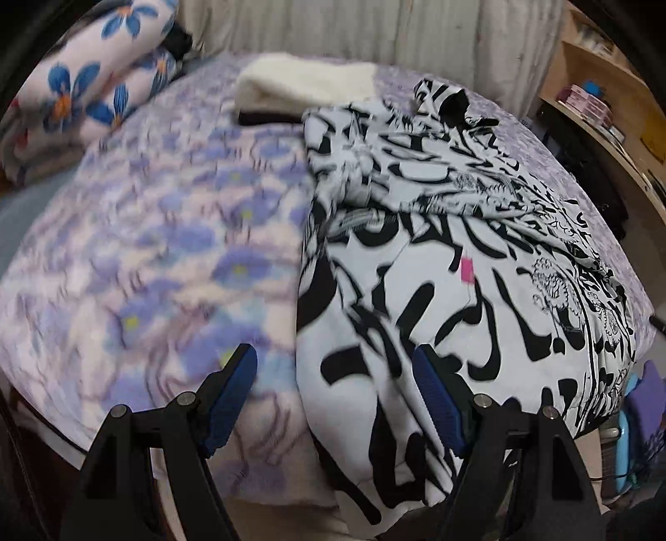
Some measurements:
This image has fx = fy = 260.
Question: What's the camera's distance to the point at (282,145)? (in centimetres)
Answer: 34.5 cm

Question: how far away is the folded cream garment at pixel (308,83) from the small pink tag at pixel (467,269)
(in centimetres)
Answer: 40.9 cm

Question: Answer this for the image: the small pink tag at pixel (467,269) closer to the camera than the point at (529,217)? Write 1 for yes and 0 for no.
Answer: 1

Question: Of the purple flowered cover at pixel (146,250) and the point at (380,385), which sits deeper in the scene?
Answer: the purple flowered cover at pixel (146,250)

Question: From the camera, how far is the folded cream garment at pixel (308,83)? (in centimetres)
Answer: 36.0 cm

Question: What is the depth value of the point at (498,377)? (in centimetres)
Answer: 15.1 cm

Question: The point at (160,119) — depth? (in centimetres)
Answer: 39.1 cm

Question: Give me the range from the camera to the point at (403,367). (in centimetres)
Answer: 14.0 cm

